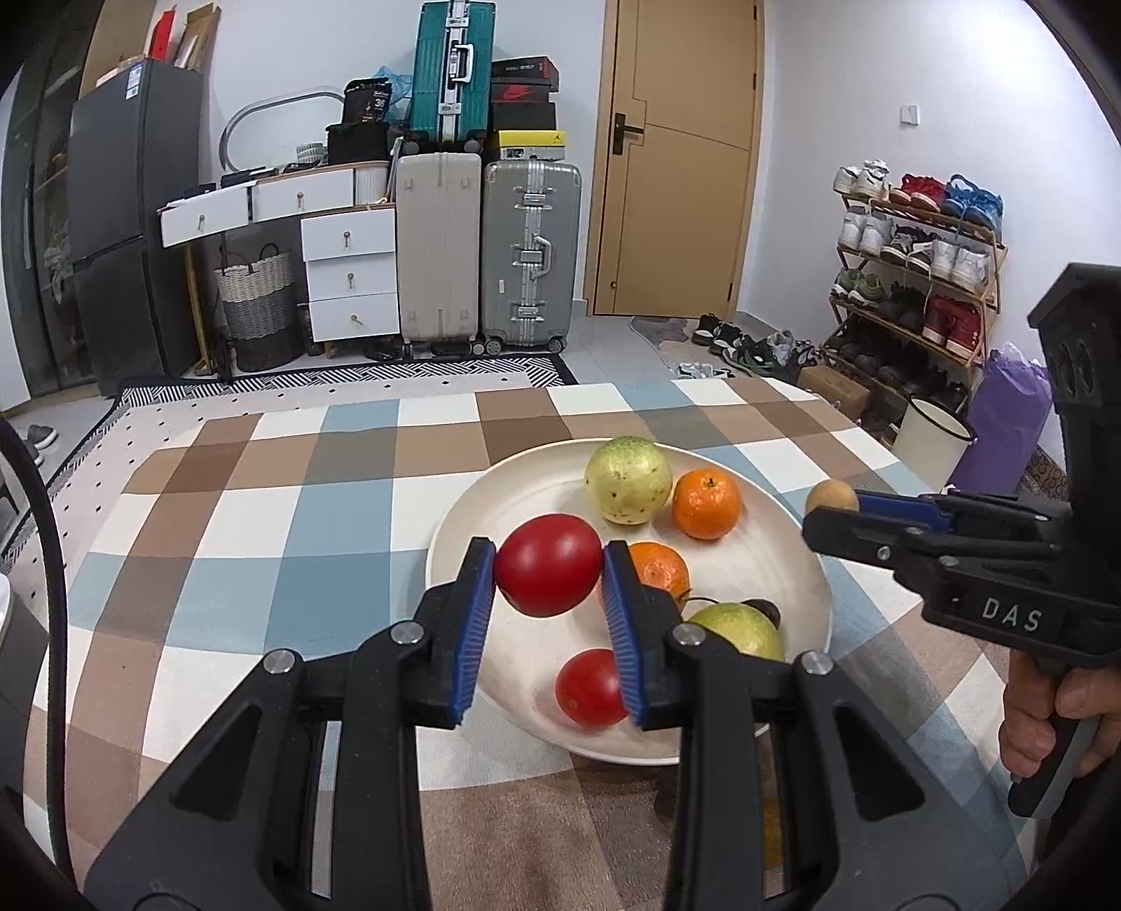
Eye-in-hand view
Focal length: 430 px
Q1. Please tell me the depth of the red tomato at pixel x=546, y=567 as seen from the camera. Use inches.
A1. The distance from the camera to the red tomato at pixel x=546, y=567 is 4in.

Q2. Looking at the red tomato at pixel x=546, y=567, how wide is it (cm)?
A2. The red tomato at pixel x=546, y=567 is roughly 3cm across.

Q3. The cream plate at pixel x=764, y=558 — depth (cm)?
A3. The cream plate at pixel x=764, y=558 sits 22cm from the camera.

